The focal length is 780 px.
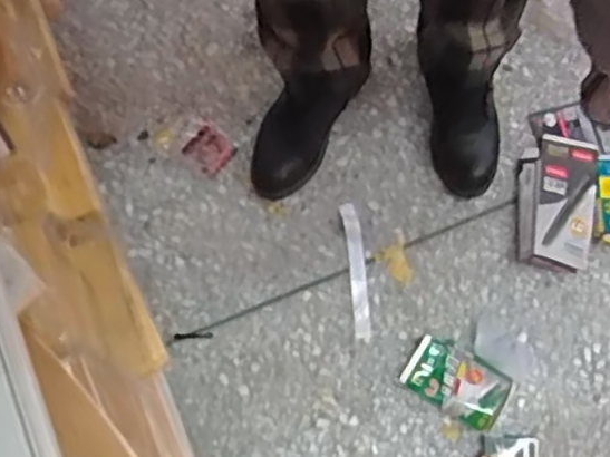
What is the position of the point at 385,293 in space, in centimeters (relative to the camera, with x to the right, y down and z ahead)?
(11.2, 9.1, 108.0)

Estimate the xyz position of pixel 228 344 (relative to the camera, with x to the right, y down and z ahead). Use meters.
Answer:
(-0.105, 0.159, 1.069)

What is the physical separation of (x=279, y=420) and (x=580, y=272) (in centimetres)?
46.5

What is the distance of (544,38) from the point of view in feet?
3.811

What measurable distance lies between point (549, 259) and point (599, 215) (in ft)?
0.327

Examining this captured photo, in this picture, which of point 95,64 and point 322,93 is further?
point 95,64

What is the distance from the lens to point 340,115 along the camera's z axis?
1.135m

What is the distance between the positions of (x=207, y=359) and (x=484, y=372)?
372 mm

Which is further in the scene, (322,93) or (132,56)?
(132,56)

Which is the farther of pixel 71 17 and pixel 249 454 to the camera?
pixel 71 17

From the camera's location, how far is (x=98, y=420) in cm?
72.1

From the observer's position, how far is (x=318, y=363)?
3.482 ft

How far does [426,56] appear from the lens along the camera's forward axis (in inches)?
40.79

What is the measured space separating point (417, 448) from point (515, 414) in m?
0.142

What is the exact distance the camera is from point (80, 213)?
2.823 ft

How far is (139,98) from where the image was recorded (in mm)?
1156

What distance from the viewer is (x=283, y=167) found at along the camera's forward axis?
1.083 meters

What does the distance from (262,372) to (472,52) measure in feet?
1.638

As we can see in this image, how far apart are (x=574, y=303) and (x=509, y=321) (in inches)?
3.81

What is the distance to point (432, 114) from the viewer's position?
112.8cm

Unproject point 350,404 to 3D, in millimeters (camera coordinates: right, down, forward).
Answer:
(62, 237, 1048)
